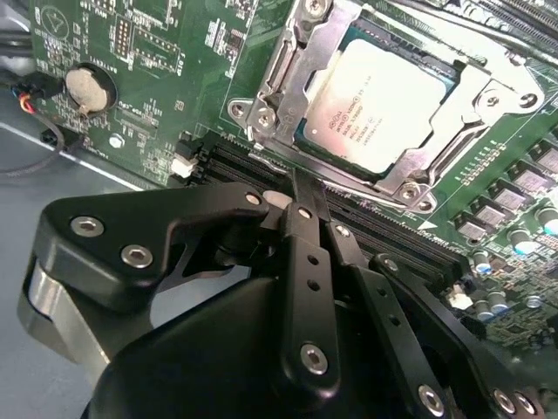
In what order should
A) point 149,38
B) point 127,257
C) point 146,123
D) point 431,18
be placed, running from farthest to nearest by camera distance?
point 146,123
point 149,38
point 431,18
point 127,257

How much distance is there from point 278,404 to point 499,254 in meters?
0.15

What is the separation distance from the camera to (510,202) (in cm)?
14.1

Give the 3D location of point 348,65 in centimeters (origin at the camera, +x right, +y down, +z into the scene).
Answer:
(2.5, -5.0, 12.3)

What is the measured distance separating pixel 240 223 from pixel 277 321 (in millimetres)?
41

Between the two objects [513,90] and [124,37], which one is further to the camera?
[124,37]

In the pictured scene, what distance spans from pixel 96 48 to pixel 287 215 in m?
0.11

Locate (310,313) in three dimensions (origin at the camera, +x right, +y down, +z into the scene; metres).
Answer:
(0.007, 0.023, 0.075)

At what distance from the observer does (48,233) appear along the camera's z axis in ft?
0.22

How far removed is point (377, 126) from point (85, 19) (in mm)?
127

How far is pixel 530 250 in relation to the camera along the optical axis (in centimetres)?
15.2

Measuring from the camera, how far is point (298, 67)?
12.8cm

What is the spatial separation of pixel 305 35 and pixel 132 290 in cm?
10.2

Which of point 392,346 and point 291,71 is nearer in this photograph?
point 392,346

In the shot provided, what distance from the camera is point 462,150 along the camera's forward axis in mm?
135

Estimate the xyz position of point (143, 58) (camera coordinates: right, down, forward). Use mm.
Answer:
(-57, -63, 147)

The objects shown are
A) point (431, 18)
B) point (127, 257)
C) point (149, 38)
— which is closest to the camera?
point (127, 257)

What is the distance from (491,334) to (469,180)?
0.12 metres

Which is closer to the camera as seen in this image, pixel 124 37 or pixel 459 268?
pixel 124 37

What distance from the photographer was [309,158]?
157 millimetres

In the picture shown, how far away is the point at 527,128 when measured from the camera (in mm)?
129

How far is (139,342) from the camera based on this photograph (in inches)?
2.41

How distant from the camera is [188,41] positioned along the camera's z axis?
0.14 meters
